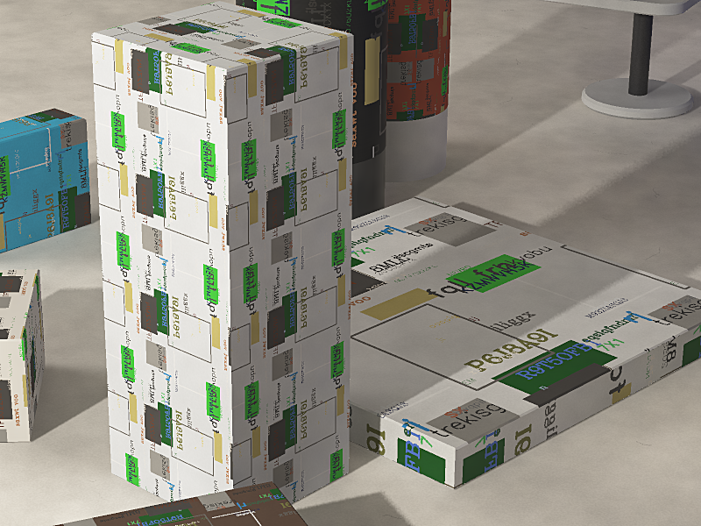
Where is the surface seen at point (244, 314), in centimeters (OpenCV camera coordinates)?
(-4.1, 2.0, 70.9)

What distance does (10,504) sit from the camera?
0.762m

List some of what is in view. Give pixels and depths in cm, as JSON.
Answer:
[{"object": "box", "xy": [495, 337], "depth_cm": 87.3}]

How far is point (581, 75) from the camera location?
1352 mm

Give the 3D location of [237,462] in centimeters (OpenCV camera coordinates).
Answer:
(-4.5, 8.0, 73.0)

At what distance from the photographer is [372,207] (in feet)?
3.500

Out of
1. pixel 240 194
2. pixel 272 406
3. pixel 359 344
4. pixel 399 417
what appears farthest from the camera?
pixel 359 344

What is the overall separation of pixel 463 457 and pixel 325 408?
63 millimetres

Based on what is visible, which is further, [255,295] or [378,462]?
[378,462]

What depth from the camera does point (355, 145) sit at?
1.040m

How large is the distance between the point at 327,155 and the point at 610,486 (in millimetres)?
194

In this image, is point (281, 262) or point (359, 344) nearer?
point (281, 262)

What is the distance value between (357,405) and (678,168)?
430 mm

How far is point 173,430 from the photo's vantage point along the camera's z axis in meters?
0.748

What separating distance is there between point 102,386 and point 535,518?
229 millimetres

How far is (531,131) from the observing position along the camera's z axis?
4.034 ft

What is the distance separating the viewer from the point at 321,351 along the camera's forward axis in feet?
2.466

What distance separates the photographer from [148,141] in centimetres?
70.6
